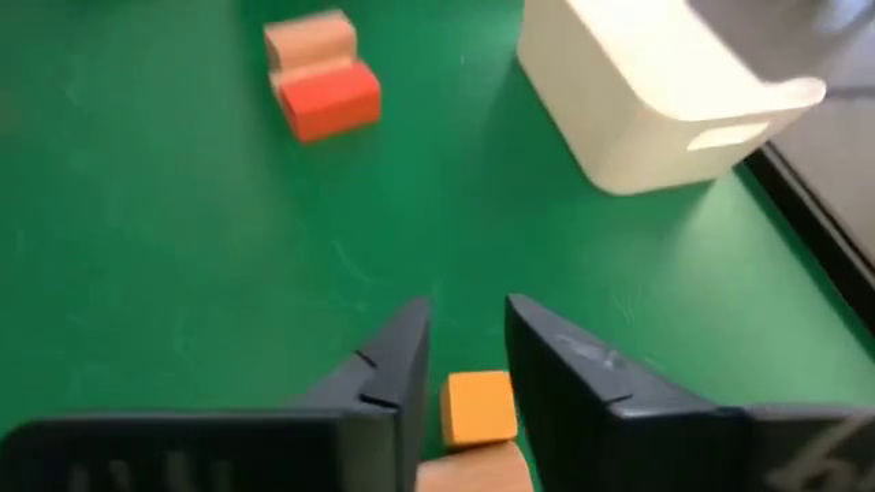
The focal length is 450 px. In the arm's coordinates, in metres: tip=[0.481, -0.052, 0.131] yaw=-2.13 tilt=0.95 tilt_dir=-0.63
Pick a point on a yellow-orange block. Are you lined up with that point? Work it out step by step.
Yellow-orange block: pixel (479, 407)
Where the gripper would land if lowered straight down: (428, 431)
Offset right in the image ~ 0.021 m
Offset up in the image ~ 0.005 m
Image right, in the arm's axes = (cos(yaw), sin(yaw)) = (cos(-2.13), sin(-2.13)) = (-0.531, -0.848)
Image up, in the arm's axes = (-sin(yaw), cos(yaw)) = (0.848, -0.531)
Move = offset right * image right + offset up * image up = 0.021 * (-0.531, -0.848) + 0.005 * (0.848, -0.531) = (-0.007, -0.020) m
Target = tip + move = (0.481, -0.052) + (-0.007, -0.020) = (0.474, -0.072) m
Distance to move = sqrt((-0.007)**2 + (-0.020)**2) = 0.021 m
Lined up (within 0.02 m)? 0.021 >= 0.02, so no
